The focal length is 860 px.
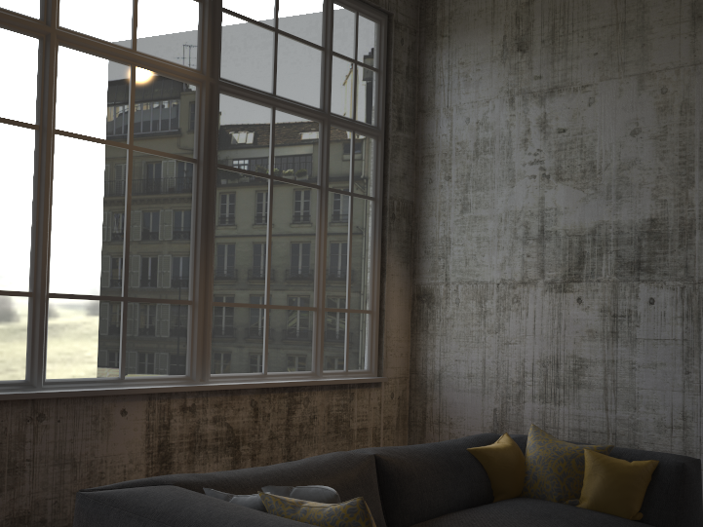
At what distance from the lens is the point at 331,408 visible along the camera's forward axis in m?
7.33

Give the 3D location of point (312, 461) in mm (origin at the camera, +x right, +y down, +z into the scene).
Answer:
(-170, 861, 3722)

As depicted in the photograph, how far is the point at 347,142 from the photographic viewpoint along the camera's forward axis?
7.70 m

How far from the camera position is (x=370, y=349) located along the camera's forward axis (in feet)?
25.8

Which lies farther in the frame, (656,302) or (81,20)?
(656,302)

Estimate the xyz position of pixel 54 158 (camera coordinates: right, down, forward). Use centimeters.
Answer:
(-188, -66, 546)

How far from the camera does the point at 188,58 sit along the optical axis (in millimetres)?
6331

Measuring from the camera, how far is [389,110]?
8097 millimetres

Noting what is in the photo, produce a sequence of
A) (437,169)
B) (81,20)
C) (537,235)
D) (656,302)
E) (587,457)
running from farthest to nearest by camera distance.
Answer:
(437,169)
(537,235)
(656,302)
(81,20)
(587,457)

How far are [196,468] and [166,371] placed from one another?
75 centimetres

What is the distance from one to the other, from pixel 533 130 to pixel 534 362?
201 centimetres

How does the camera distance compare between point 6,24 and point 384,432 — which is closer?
point 6,24

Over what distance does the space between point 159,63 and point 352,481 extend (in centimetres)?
360

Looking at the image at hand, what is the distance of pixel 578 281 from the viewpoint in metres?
7.19

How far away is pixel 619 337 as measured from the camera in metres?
6.93

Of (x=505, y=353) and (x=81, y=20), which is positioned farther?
(x=505, y=353)

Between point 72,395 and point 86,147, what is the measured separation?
1.61m

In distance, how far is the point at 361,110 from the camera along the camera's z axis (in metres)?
7.86

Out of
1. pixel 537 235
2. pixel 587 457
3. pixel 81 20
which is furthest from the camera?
pixel 537 235

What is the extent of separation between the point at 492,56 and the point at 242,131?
2562 millimetres

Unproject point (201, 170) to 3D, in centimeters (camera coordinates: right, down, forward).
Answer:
(-110, -68, 635)

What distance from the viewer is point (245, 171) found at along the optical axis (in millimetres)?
6722

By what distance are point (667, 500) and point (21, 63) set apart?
4.41m
